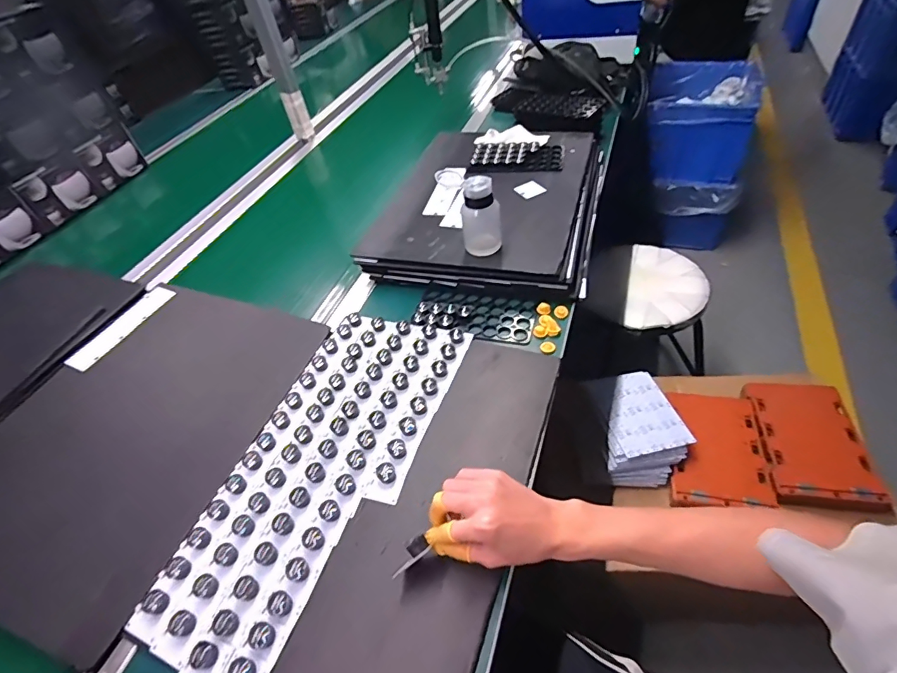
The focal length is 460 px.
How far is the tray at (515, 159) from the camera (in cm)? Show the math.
Opposite edges: (470, 157), (562, 157)
Actual size: about 19.5 cm
Apparent size = 562 - 470 = 92 px
Distance = focal length * actual size / apparent size = 460 * 19.5 / 92 = 97.5 cm
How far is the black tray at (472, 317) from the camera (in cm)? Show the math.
Opposite edges: (421, 300), (536, 316)
Actual size: about 19.0 cm
Apparent size = sqrt((536 - 421)^2 + (316 - 300)^2) = 116 px
Distance = focal length * actual size / apparent size = 460 * 19.0 / 116 = 75.3 cm
